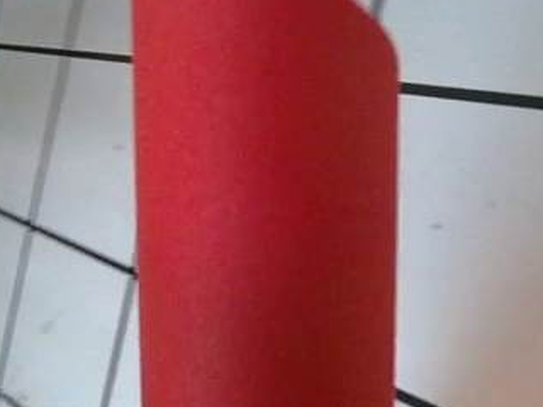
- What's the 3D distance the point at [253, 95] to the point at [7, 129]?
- 40.9 centimetres
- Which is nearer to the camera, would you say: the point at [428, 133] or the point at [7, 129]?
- The point at [428, 133]
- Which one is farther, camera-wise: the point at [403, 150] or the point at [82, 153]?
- The point at [82, 153]
